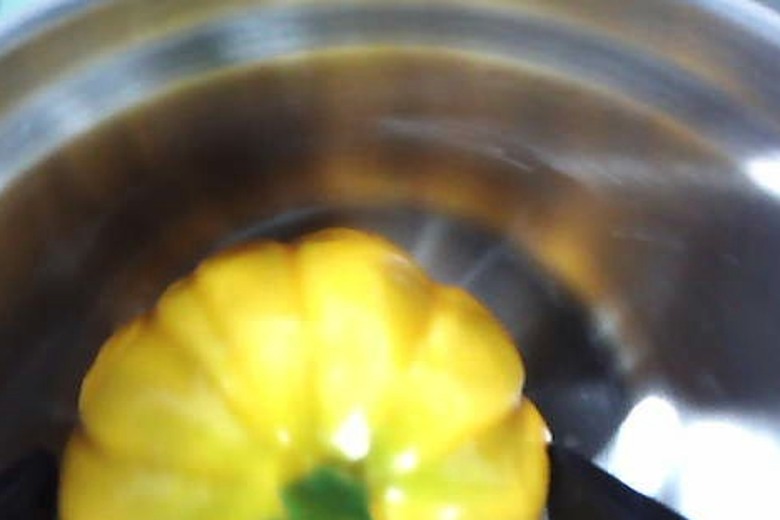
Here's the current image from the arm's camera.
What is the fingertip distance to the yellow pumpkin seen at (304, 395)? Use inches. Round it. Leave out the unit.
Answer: 1
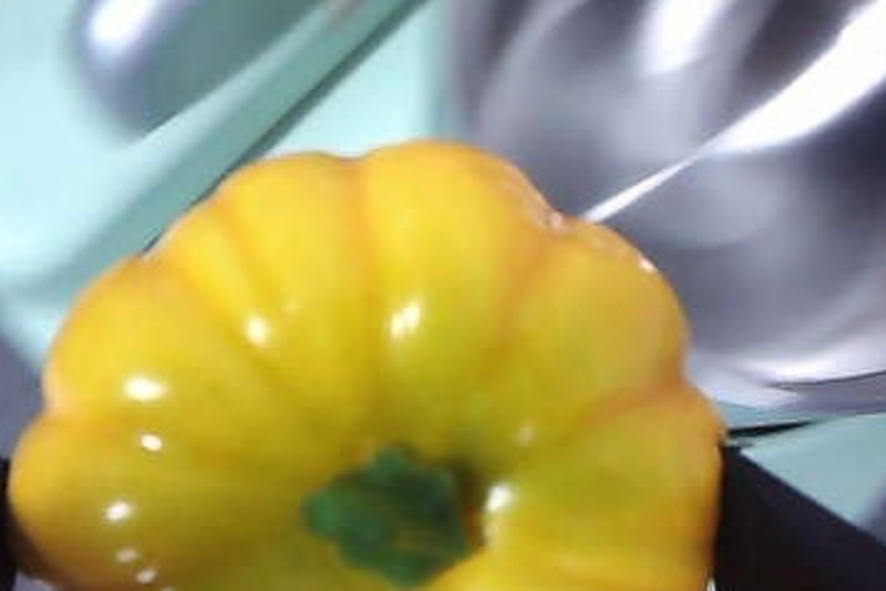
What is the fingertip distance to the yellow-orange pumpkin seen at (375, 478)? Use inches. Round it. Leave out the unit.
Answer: 1
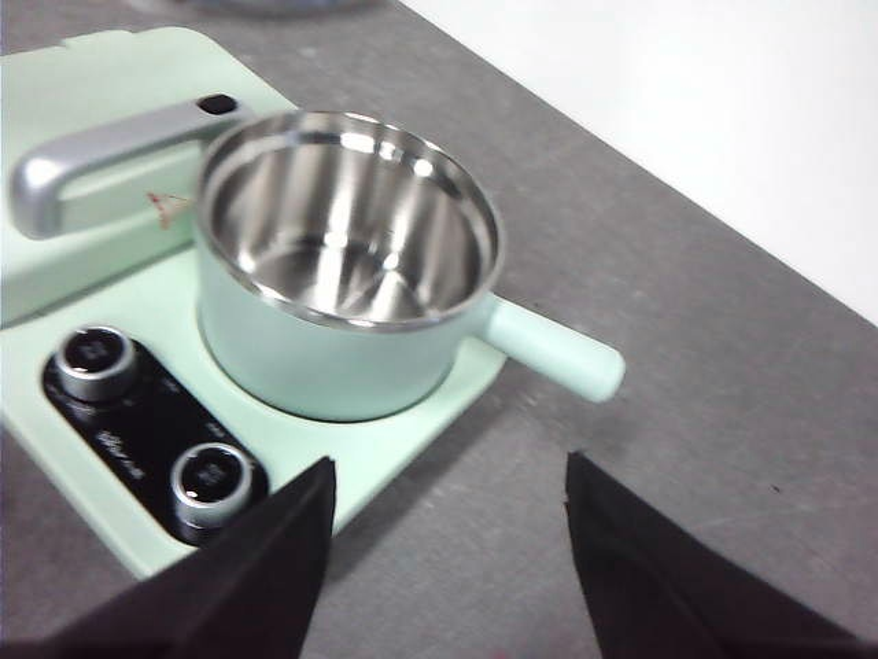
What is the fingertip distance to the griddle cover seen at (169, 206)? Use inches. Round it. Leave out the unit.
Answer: 12
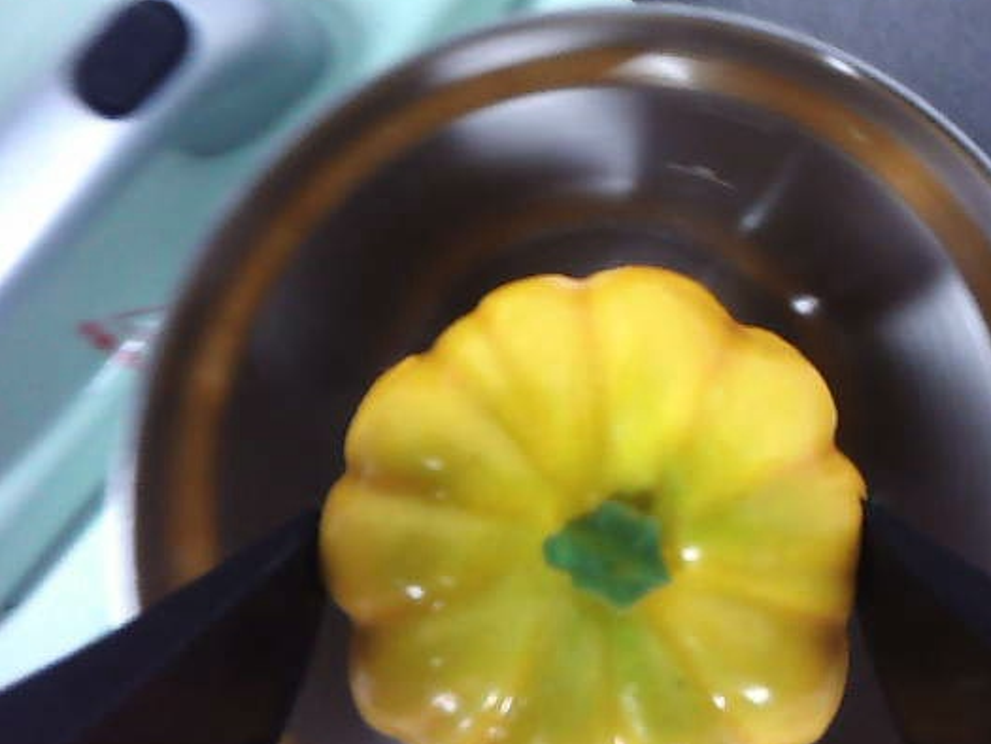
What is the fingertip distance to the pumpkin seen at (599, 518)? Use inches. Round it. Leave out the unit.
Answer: 1
